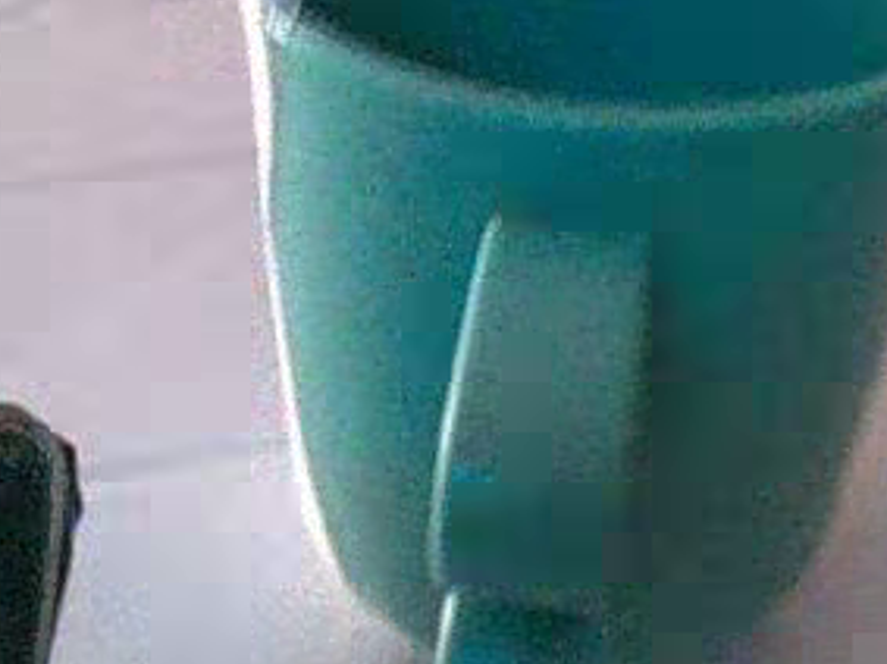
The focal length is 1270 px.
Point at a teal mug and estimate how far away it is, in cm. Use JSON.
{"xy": [609, 117], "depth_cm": 10.5}
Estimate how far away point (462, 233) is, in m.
0.113
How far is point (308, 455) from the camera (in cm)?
15.3
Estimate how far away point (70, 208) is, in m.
0.270
